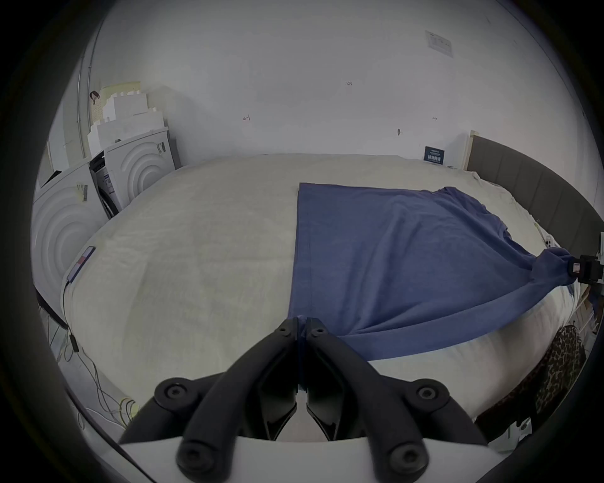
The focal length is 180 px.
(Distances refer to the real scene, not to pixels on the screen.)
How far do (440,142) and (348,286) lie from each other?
53.56 inches

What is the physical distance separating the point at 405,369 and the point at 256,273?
233 millimetres

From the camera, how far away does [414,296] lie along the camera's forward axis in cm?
21.0

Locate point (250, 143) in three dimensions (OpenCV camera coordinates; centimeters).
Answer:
(-35.1, -66.3, 104.9)

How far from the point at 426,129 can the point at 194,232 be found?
4.591 ft

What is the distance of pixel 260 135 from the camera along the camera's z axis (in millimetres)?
1013

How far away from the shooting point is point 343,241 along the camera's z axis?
308 millimetres

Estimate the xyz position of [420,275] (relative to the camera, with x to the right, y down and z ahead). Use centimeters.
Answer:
(18.4, 5.2, 23.7)

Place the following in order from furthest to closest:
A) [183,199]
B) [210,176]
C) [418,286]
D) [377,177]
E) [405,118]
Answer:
[405,118] → [210,176] → [377,177] → [183,199] → [418,286]

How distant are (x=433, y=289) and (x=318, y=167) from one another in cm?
60.8

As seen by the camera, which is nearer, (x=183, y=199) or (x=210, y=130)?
(x=183, y=199)

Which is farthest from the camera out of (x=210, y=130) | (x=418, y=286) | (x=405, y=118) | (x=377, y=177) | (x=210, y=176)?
(x=210, y=130)

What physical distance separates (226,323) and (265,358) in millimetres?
157

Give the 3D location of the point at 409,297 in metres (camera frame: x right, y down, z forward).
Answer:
(0.147, 0.076, 0.211)

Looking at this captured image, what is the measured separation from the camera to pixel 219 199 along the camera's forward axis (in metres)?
0.471

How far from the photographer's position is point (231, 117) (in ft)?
3.074

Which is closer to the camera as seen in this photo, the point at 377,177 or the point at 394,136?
the point at 377,177

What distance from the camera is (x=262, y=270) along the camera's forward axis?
10.30 inches

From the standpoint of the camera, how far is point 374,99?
0.803 meters

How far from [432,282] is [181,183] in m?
0.928

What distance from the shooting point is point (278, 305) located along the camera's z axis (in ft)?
0.706

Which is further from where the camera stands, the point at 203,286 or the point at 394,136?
the point at 394,136

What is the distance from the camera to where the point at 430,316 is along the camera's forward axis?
0.178m
